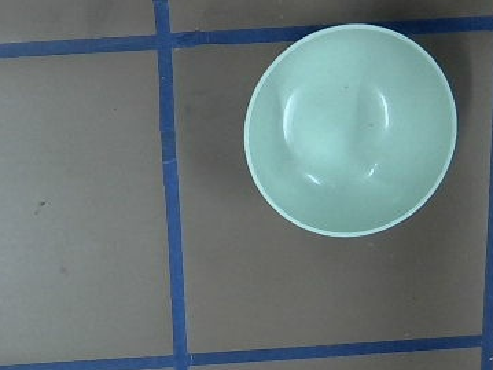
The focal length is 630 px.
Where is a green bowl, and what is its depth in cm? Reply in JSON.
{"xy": [352, 118], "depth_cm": 45.4}
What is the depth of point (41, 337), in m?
0.480
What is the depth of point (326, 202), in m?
0.442
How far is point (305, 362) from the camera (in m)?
0.492
